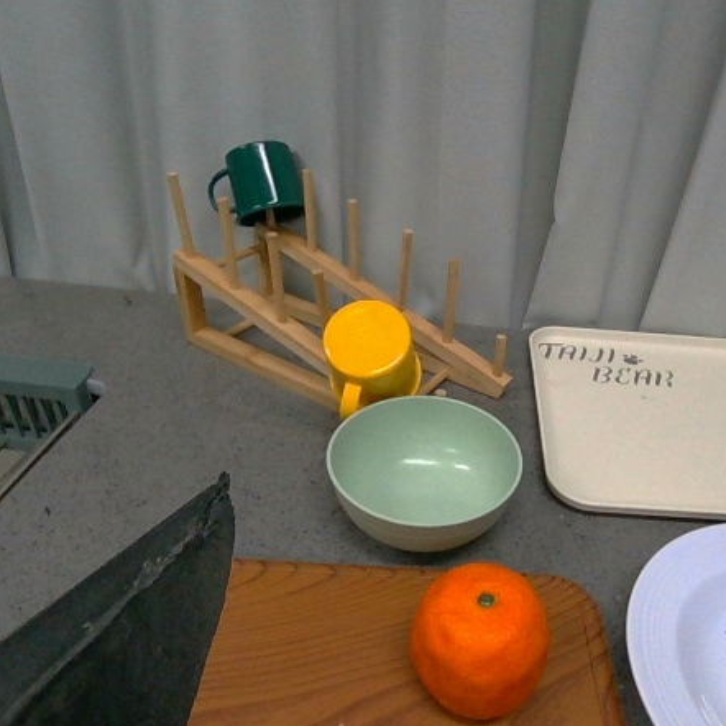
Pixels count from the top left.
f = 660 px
Let me know the depth of the orange. Report lengths in cm. Leave out the unit.
=> 32.1
Would the orange go between two walls 12 centimeters apart? True or false?
=> True
How much distance separates the camera from the plate (cm)? Leave out the unit.
=> 39.6
